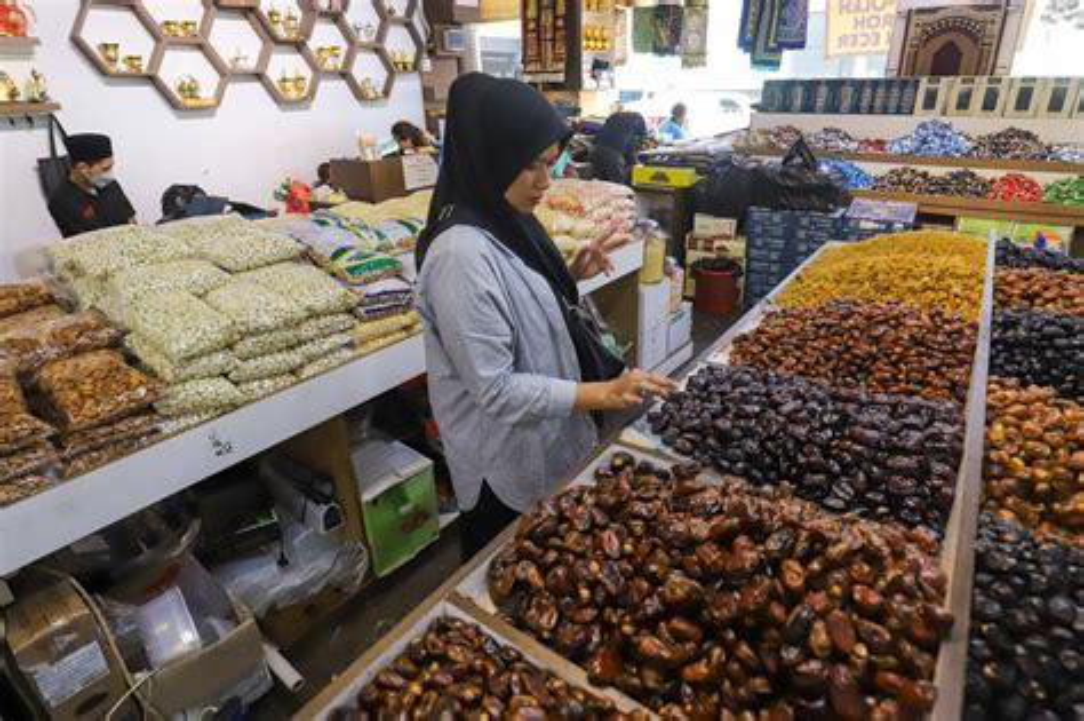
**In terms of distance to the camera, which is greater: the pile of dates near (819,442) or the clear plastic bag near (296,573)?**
Probably the clear plastic bag.

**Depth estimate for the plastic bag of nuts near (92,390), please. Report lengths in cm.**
165.2 centimetres from the camera.

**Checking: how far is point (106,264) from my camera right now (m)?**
About 1.991 metres from the camera.

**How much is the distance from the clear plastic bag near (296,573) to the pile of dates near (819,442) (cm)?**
Somewhere around 148.5 centimetres.

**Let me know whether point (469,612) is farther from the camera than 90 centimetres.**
yep

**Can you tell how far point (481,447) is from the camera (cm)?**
Close to 166.8 centimetres.

